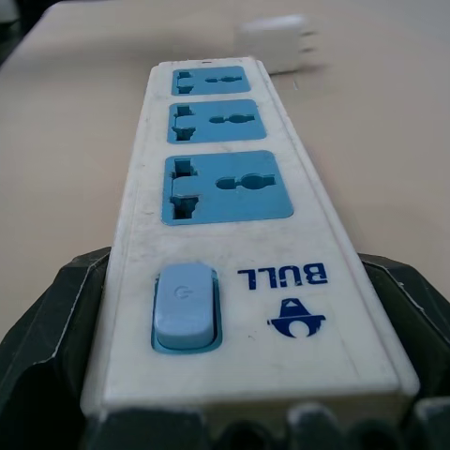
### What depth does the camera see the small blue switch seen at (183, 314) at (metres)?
The small blue switch seen at (183, 314) sits about 0.066 m away.

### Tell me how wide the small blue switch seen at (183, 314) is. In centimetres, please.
Just about 1.1 cm.

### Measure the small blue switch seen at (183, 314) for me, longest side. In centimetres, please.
Somewhere around 1.7 cm.

